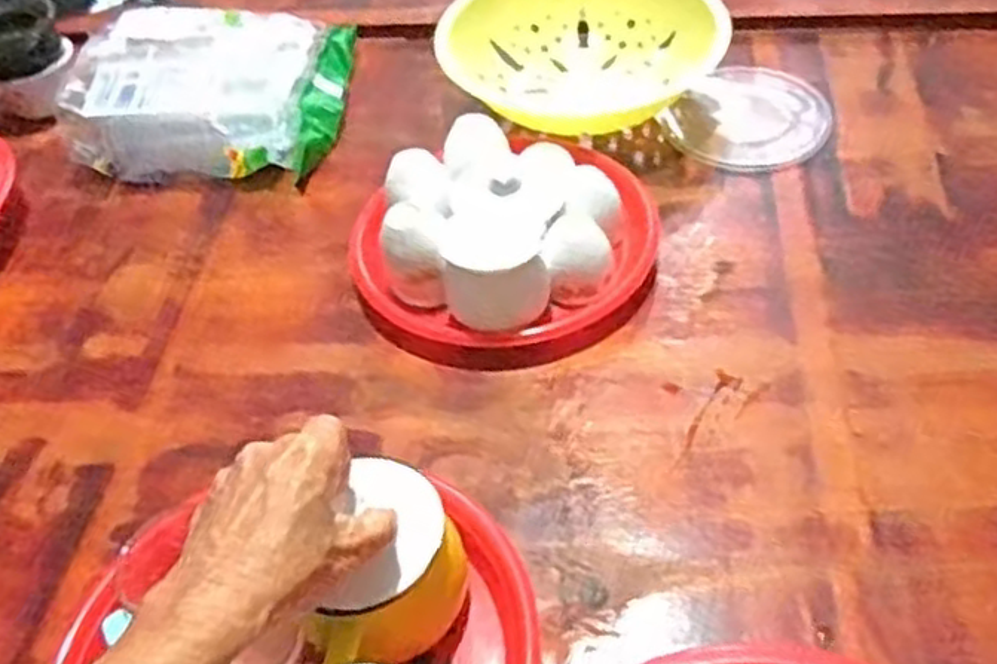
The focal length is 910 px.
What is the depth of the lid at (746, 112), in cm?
80.6
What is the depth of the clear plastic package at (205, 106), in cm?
82.1
